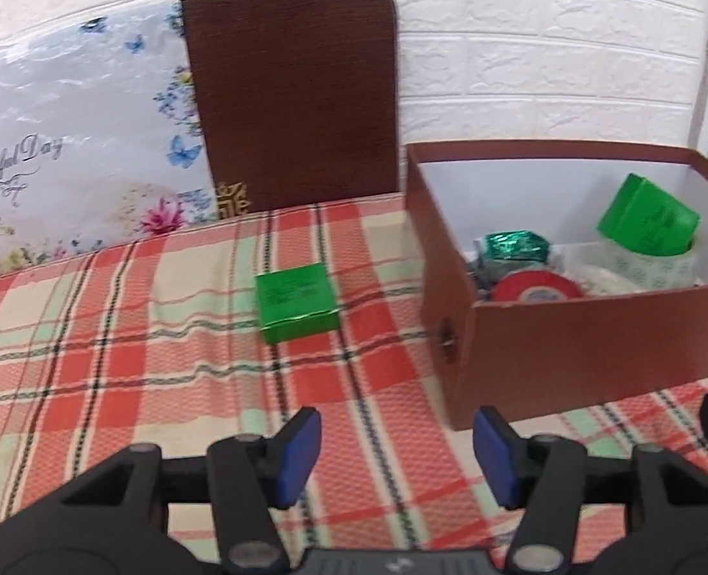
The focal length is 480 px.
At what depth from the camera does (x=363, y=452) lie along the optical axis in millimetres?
269

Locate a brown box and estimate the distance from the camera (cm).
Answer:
[633, 333], 22.9 cm

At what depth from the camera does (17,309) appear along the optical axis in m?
0.40

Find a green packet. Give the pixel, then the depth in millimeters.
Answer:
(649, 221), 323 millimeters

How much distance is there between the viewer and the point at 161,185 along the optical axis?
47.8cm

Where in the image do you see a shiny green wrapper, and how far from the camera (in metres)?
[514,247], 0.335 metres

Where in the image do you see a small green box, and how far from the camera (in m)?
(297,304), 0.352 m

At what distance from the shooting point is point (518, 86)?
1.678ft

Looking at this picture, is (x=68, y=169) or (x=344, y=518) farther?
(x=68, y=169)

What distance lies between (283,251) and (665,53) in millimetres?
572

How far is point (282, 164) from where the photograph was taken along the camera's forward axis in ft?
1.62

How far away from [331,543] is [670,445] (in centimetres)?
21.4

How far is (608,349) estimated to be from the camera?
0.779ft

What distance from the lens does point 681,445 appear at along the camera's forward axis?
238mm

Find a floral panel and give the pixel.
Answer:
(42, 166)

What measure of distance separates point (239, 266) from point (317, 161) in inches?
5.92

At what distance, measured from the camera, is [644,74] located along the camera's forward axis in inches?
20.33

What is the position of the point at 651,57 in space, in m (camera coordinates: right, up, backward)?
(0.393, 0.318, -0.502)

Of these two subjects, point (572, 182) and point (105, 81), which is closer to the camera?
point (572, 182)

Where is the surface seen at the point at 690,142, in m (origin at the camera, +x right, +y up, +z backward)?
(0.513, 0.231, -0.583)

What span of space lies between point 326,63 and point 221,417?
34.5 centimetres

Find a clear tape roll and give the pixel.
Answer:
(658, 269)

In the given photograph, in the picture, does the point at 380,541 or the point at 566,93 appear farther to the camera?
the point at 566,93
